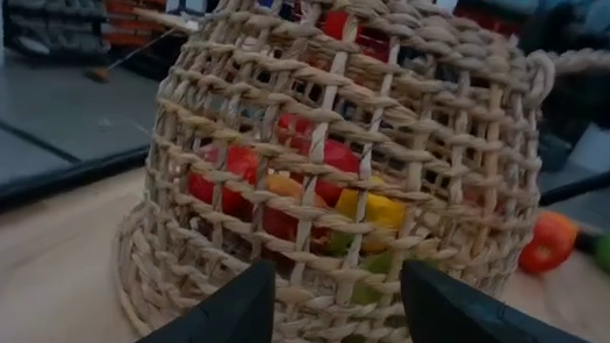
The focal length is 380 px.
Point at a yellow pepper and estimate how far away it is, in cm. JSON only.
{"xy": [385, 211], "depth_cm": 20.5}
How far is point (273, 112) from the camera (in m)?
0.20
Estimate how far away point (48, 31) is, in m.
3.49
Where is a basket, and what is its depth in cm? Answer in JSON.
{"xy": [277, 99], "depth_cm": 19.9}
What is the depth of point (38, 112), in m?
2.62
